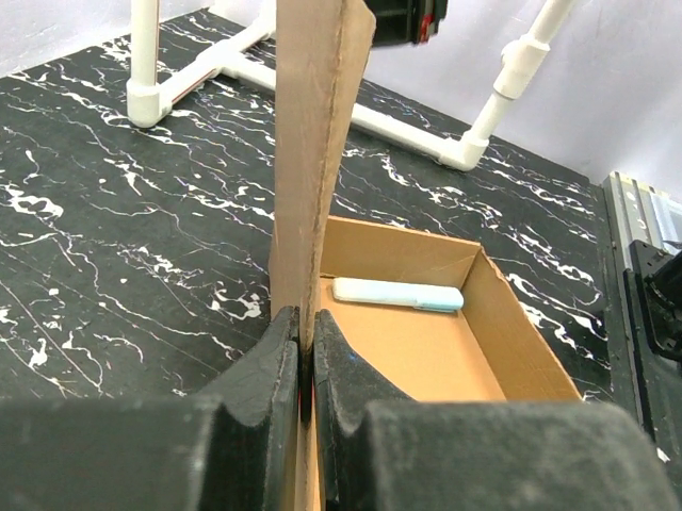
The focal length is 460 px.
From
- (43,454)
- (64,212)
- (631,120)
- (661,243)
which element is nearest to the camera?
(43,454)

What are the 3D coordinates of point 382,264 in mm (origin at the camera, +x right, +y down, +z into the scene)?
(36, 8, 414)

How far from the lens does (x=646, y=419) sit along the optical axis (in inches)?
16.77

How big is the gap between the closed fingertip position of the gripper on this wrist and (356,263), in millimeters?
262

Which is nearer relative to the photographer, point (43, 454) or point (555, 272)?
point (43, 454)

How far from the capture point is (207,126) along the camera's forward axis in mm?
535

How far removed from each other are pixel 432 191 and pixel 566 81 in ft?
1.04

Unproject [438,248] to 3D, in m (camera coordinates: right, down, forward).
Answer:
(0.086, -0.006, 0.415)

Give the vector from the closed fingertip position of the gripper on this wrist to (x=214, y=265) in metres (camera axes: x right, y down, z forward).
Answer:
(-0.097, -0.010, 0.240)

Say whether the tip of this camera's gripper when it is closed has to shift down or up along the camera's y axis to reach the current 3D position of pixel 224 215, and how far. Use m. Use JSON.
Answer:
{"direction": "up", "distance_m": 0.057}

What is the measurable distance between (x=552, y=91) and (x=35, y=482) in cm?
82.0

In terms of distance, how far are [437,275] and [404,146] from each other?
10.31 inches

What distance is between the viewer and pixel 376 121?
621mm

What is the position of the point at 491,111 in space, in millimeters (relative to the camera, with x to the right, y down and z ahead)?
(183, -176, 573)

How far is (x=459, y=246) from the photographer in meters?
0.42

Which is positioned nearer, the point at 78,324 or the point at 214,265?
the point at 78,324

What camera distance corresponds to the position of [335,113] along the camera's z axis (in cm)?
10.3

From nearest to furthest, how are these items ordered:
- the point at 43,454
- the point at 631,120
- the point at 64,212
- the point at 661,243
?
the point at 43,454 → the point at 64,212 → the point at 661,243 → the point at 631,120

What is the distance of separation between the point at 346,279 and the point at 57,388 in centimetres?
23.2

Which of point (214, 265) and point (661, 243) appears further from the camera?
point (661, 243)

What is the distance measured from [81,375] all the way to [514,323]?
12.77 inches

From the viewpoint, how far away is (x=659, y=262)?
0.60m

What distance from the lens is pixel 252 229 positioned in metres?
0.43

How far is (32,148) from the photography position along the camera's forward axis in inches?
16.62

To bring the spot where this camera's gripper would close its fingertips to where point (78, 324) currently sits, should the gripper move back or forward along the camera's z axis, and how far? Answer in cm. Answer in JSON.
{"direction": "forward", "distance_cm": 16.4}

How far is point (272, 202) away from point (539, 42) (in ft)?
1.12

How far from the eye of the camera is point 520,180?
673 millimetres
